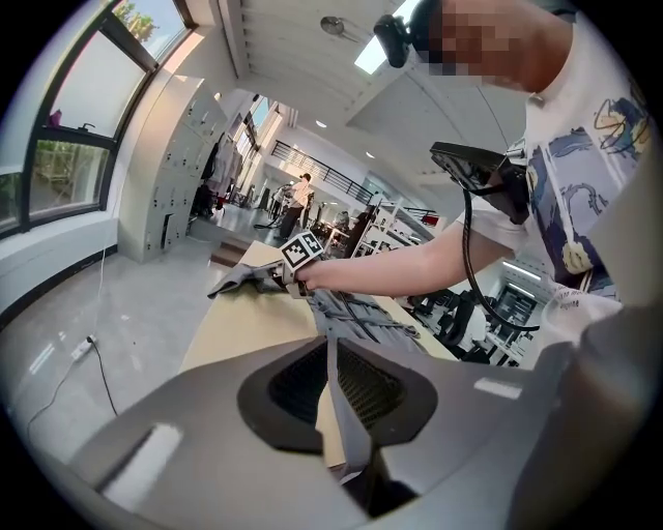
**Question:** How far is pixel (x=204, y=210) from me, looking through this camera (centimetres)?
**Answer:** 235.7

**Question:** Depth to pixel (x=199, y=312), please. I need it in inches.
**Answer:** 41.0

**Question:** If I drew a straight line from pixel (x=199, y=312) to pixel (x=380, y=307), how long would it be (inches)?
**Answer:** 54.1

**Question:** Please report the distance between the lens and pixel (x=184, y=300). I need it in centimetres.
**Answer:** 103.6

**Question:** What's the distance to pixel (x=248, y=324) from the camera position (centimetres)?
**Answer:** 31.7

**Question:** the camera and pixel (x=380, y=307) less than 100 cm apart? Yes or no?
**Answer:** Yes.

